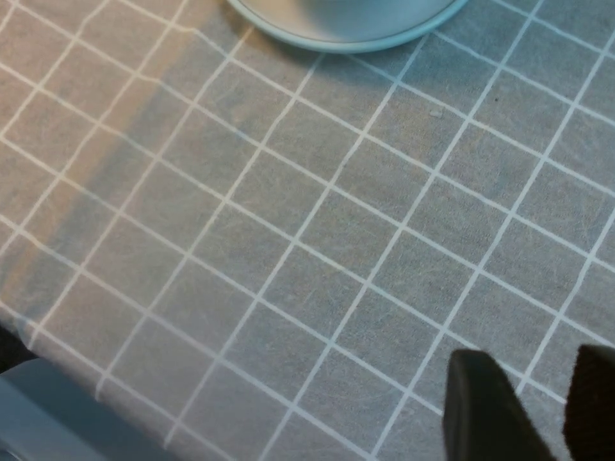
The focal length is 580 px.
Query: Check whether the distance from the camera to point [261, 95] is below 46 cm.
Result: yes
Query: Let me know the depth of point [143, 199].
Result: 34.5 cm
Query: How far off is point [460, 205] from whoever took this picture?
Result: 33.3 cm
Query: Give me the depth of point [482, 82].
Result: 35.0 cm
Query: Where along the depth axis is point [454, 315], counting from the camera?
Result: 31.7 cm
